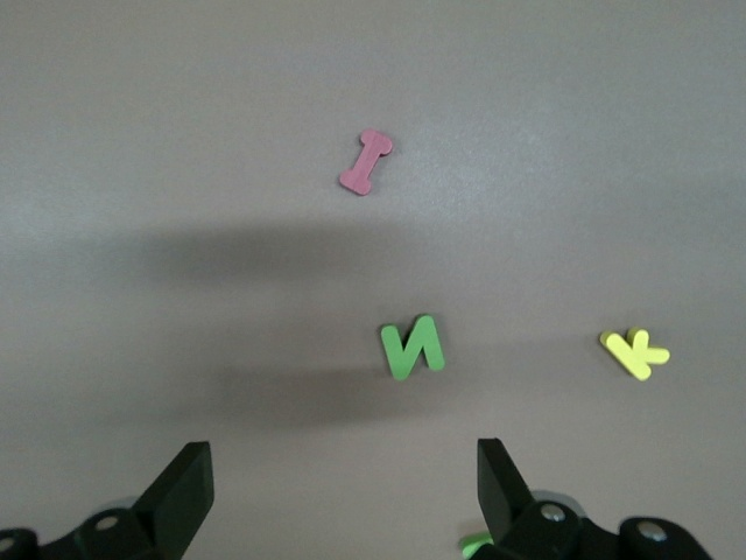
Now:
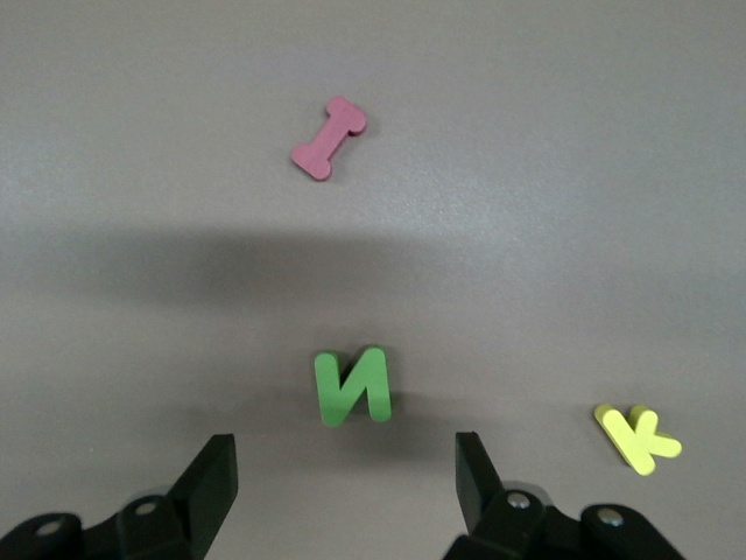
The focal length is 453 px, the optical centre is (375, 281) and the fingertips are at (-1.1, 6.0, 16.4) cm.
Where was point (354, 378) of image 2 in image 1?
[413, 341]
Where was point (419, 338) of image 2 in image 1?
[457, 303]
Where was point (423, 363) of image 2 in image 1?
[464, 321]
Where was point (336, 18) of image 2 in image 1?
[355, 67]
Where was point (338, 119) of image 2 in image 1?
[371, 146]
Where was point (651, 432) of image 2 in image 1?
[644, 346]
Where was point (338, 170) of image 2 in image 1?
[375, 184]
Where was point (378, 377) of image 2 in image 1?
[431, 338]
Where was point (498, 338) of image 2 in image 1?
[517, 294]
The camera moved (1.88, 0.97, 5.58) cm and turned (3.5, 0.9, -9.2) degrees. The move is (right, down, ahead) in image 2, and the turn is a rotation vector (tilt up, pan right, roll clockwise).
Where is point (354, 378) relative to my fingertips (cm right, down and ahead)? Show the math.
Match in image 1: (413, 341)
Lens distortion: small
Without the rotation = (413, 341) rotated by (-3.5, -0.9, 9.2) degrees = (394, 374)
Shift in x = 394 − 354 = 40 px
Pixels from centre = 394 − 375 = 19 px
Depth = (focal length × move right − pixels from centre × move ahead) ÷ shift = (453 × 1.88 − 19 × 5.58) ÷ 40 = (851.64 − 106.02) ÷ 40 = 745.62 ÷ 40 = 18.6 cm
Right of the camera = (x − centre x) × depth ÷ focal length = (354 − 375) × 18.6 ÷ 453 = -0.9 cm
Down from the camera = (y − centre y) × depth ÷ focal length = (378 − 281) × 18.6 ÷ 453 = 4.0 cm
From the fingertips = (right, down, depth) − fingertips = (-0.9, 4.0, 18.6) − (-1.1, 6.0, 16.4) = (0.2, -2.0, 2.2) cm
Is that point where the fingertips would close? no
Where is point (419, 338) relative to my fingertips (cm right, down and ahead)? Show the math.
Match in image 1: (457, 303)
Lens distortion: small, but the shift is too small to rely on once the turn is undone
Estimated depth ≈ 19.3 cm
Right of the camera = (x − centre x) × depth ÷ focal length = (419 − 375) × 19.3 ÷ 453 = 1.9 cm
Down from the camera = (y − centre y) × depth ÷ focal length = (338 − 281) × 19.3 ÷ 453 = 2.4 cm
From the fingertips = (right, down, depth) − fingertips = (1.9, 2.4, 19.3) − (-1.1, 6.0, 16.4) = (3.0, -3.6, 2.9) cm
Is that point where the fingertips would close? no
